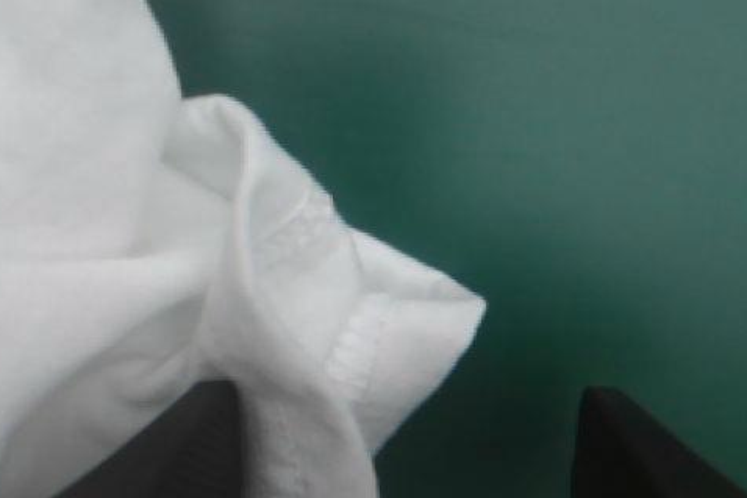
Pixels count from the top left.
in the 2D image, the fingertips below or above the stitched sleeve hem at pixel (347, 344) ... below
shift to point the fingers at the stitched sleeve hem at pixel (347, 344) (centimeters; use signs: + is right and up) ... [-0.9, 1.7]
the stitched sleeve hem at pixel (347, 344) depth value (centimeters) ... 11.6
